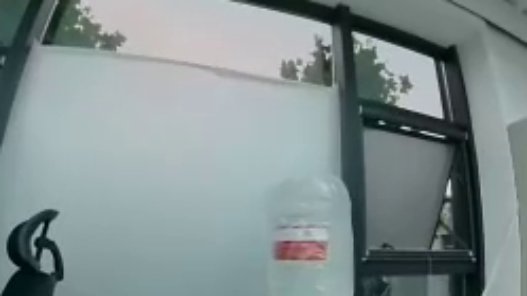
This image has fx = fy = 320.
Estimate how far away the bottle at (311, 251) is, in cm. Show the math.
Physical span ≈ 23.3 cm
Edge pixels: (271, 251), (352, 251)
Apparent span = 352 − 271 = 81 px
Distance from the camera = focal length × physical span ÷ apparent span = 320 × 23.3 ÷ 81 = 92.0 cm
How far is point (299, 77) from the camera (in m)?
1.693
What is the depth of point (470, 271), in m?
1.656
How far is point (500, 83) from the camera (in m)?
1.667
